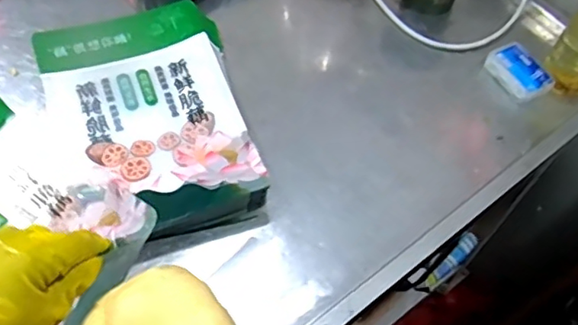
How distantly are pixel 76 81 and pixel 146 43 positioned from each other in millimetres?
99

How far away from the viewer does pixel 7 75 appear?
712 mm

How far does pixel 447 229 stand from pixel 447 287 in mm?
863

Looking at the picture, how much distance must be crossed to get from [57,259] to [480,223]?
2.993 feet

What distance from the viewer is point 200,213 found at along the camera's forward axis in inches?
23.15

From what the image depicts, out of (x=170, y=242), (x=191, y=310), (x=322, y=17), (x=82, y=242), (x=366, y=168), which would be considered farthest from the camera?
(x=322, y=17)

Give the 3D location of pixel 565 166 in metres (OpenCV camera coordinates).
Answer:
(0.520, 0.008, 1.074)

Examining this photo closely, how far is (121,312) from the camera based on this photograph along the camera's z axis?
369mm

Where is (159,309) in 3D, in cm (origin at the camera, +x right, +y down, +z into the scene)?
(-8.3, 9.5, 36.9)

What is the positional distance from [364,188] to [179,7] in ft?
1.086

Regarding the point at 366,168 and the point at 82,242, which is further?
the point at 366,168

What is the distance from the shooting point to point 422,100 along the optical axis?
750 millimetres

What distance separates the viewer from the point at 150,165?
24.18 inches

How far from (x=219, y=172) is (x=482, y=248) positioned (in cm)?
82.4

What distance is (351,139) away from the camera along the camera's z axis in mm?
707

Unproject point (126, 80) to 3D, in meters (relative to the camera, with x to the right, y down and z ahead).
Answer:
(-0.191, -0.097, 0.675)

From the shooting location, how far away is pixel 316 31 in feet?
2.662

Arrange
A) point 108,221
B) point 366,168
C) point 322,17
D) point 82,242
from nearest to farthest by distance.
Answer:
point 82,242 < point 108,221 < point 366,168 < point 322,17

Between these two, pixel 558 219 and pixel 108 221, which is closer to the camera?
pixel 108 221

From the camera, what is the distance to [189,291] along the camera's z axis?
1.250 feet

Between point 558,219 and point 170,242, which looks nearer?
point 170,242

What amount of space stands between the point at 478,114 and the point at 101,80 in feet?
1.542

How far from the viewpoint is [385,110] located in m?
0.739
